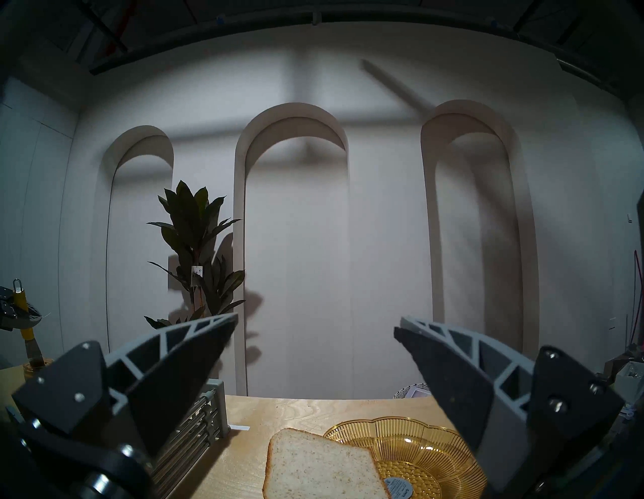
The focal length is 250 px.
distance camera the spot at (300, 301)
The spot at (300, 301) lies at roughly 175 cm from the camera.

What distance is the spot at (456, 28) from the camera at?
The camera is separated from the spot at (456, 28) by 166 cm.

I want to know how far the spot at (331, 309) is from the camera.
The camera is separated from the spot at (331, 309) by 173 cm.

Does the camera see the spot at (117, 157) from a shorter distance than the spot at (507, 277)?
no

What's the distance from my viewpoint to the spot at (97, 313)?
Judging by eye, the spot at (97, 313) is 176 cm from the camera.

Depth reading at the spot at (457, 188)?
The camera is separated from the spot at (457, 188) by 174 cm.

